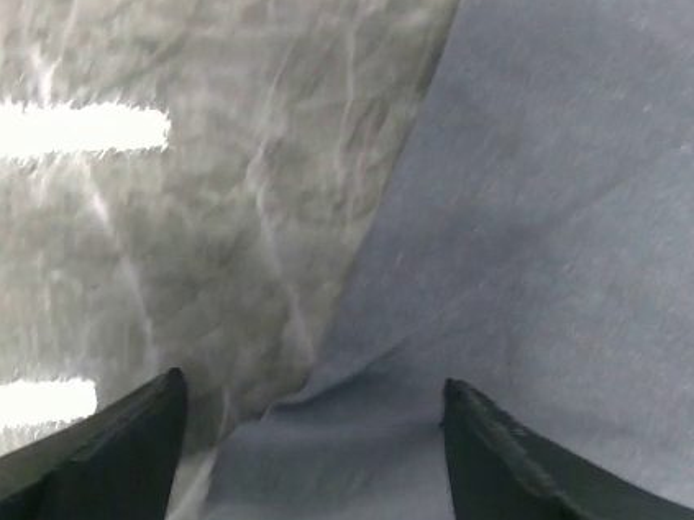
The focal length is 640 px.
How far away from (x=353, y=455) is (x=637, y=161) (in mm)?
100

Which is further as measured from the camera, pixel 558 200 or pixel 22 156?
pixel 558 200

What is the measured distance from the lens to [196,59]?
0.137 meters

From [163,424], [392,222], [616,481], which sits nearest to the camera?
[616,481]

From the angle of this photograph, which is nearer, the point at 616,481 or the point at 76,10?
the point at 616,481

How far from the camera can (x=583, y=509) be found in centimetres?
7.3

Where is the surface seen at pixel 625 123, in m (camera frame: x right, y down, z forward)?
(0.066, -0.032, 0.155)

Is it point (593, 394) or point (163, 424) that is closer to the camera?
point (163, 424)

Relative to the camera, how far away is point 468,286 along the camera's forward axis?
6.18 inches

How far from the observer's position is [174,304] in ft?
0.479

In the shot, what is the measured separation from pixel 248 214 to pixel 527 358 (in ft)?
0.260

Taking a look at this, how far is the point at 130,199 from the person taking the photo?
140mm

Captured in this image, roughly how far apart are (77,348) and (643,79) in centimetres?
14.5

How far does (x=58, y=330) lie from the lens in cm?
14.3

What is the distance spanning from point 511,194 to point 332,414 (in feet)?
0.225

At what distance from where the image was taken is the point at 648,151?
0.517ft

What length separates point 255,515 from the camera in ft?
0.525

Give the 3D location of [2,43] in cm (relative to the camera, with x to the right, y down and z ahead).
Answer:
(-6.9, -4.3, 13.0)

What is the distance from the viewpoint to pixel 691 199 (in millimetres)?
162

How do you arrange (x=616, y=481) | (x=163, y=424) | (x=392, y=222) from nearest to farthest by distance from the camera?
(x=616, y=481) → (x=163, y=424) → (x=392, y=222)

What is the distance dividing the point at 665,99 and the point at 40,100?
140 millimetres

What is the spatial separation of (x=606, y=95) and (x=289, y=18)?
0.075m

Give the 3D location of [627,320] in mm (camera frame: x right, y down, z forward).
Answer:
(73, 16, 166)
